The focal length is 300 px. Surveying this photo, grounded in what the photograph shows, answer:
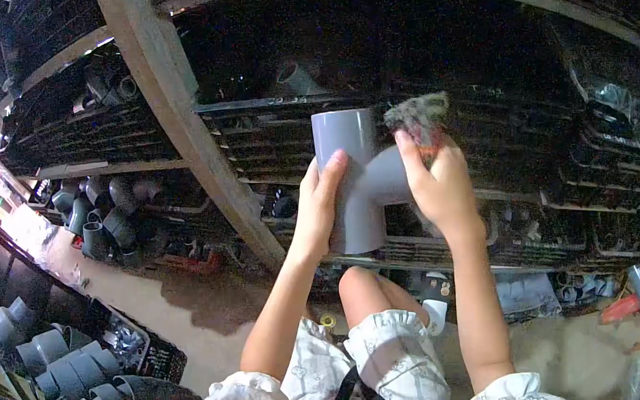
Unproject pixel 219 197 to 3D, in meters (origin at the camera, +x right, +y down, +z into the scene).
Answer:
(-0.248, -0.005, 0.694)

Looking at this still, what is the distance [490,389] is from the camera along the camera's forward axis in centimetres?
21.8

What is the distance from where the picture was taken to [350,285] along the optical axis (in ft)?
1.976

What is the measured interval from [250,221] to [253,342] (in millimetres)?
457

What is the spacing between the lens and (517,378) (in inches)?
8.03

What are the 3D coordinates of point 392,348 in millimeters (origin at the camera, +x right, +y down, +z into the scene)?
(120, 259, 455)

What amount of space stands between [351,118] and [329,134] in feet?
0.089

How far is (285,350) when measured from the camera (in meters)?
0.325

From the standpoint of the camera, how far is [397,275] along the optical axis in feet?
3.021

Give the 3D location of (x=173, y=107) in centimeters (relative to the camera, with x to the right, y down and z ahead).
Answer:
(-26.4, -16.0, 45.9)

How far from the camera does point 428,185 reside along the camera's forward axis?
0.827 feet

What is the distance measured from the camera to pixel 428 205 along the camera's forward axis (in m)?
0.256

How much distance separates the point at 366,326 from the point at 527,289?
63.2 cm

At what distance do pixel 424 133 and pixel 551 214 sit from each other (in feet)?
2.103

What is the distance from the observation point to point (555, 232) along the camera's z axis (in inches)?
24.10

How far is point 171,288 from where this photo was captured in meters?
1.201
